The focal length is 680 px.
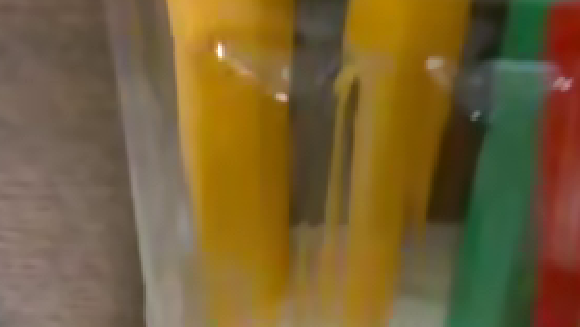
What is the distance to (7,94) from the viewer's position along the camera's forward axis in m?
0.08

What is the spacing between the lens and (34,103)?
0.09m

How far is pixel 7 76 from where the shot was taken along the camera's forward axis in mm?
84

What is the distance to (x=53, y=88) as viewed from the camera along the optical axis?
0.08 metres

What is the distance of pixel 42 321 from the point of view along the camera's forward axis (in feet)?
0.32

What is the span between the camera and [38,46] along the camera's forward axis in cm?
8.2

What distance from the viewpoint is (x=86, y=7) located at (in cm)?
8.0

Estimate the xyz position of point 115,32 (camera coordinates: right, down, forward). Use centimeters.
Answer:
(-1.9, -1.4, 8.0)

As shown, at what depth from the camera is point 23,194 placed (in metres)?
0.09

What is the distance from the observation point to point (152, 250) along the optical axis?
9.0 centimetres
